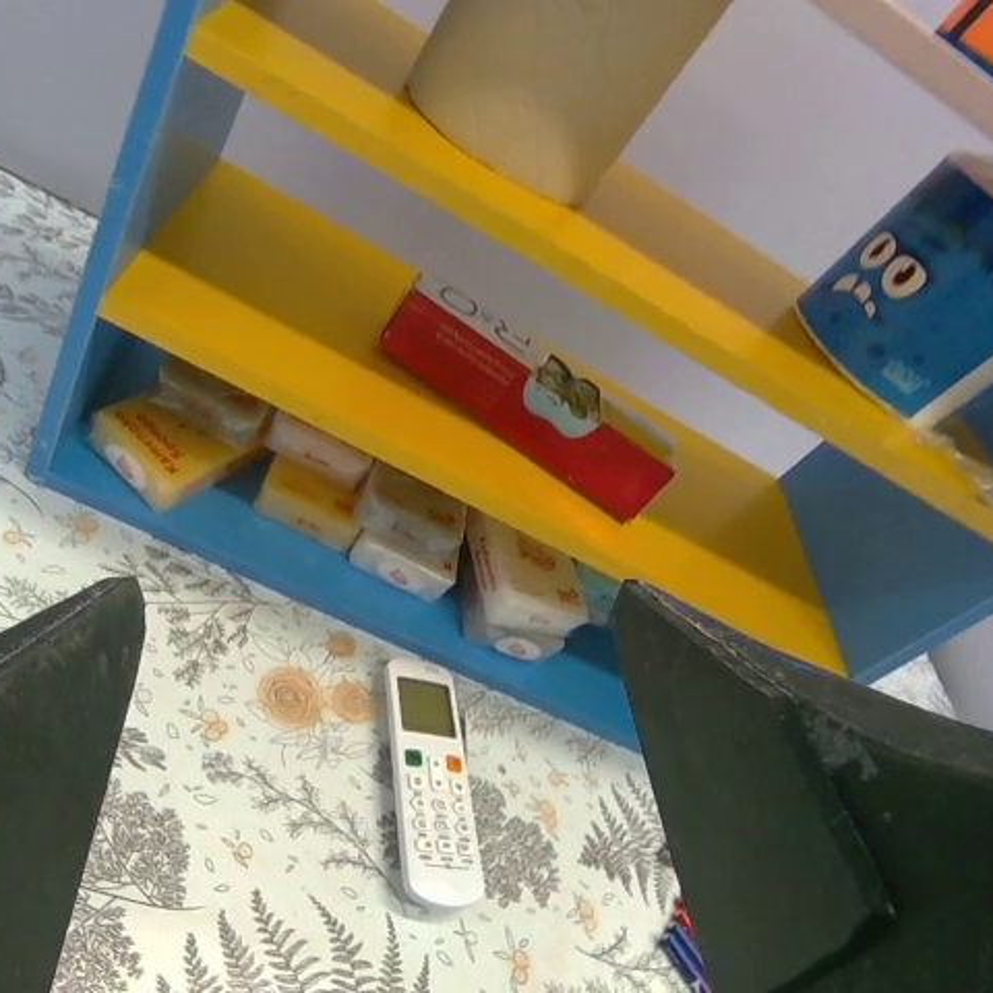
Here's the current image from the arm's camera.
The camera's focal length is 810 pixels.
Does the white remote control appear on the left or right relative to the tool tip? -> Right for the white remote control.
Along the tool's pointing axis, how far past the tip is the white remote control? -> Roughly 6.5 cm ahead of the tips.
